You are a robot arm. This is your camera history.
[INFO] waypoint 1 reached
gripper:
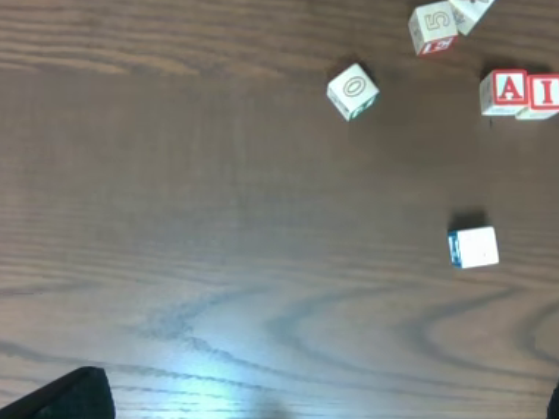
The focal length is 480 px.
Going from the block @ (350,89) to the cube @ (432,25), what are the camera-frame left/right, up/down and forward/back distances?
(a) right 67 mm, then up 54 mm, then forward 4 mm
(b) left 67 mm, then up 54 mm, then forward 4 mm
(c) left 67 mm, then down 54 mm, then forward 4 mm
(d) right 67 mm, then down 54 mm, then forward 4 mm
(a) right 67 mm, then up 54 mm, then forward 4 mm
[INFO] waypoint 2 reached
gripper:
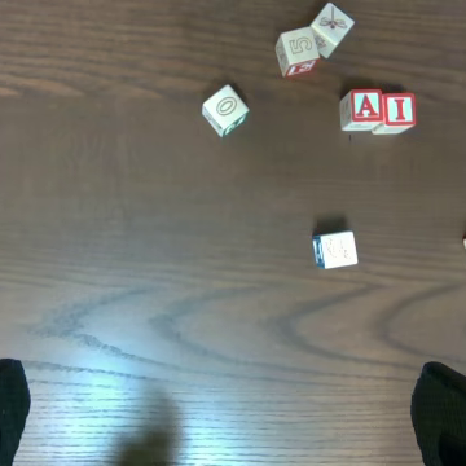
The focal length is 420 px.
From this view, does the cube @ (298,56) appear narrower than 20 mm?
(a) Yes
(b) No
(b) No
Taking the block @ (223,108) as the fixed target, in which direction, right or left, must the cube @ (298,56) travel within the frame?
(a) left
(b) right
(a) left
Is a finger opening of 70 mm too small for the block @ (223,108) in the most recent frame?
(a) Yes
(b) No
(b) No
